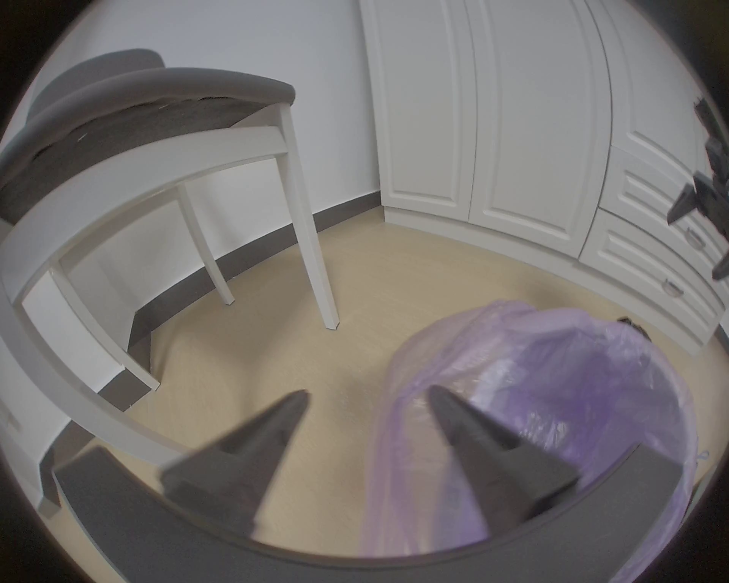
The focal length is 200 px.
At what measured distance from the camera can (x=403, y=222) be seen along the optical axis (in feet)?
2.77

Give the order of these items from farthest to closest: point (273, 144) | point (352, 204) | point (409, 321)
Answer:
point (352, 204) > point (409, 321) > point (273, 144)

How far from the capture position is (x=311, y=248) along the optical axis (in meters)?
0.31

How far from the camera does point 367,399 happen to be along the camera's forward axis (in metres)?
0.30

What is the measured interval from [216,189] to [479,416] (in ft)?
2.62

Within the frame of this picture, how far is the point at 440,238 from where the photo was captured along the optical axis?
735 mm

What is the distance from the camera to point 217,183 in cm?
50.2

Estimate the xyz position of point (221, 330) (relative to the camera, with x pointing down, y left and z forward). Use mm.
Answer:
(101, 387, 458)

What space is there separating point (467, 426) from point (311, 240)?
0.30m

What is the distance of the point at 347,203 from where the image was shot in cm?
95.8

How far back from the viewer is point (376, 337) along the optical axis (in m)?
0.41

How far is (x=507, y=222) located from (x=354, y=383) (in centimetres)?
65.1

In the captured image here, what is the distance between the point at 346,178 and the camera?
2.914 ft

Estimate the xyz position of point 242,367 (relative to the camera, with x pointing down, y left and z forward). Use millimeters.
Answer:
(161, 263, 366)

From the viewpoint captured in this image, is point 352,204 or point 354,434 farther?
point 352,204

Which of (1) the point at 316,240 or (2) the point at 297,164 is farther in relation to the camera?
(1) the point at 316,240

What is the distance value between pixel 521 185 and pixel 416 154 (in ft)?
1.24

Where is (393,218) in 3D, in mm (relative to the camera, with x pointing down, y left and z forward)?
(-343, -136, 863)

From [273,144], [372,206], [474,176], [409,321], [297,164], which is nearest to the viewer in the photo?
[273,144]

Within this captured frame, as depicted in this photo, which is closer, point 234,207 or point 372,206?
point 234,207

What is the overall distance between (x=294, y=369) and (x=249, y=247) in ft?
1.77

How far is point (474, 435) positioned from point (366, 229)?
87.3 centimetres

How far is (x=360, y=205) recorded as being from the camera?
1.02 m
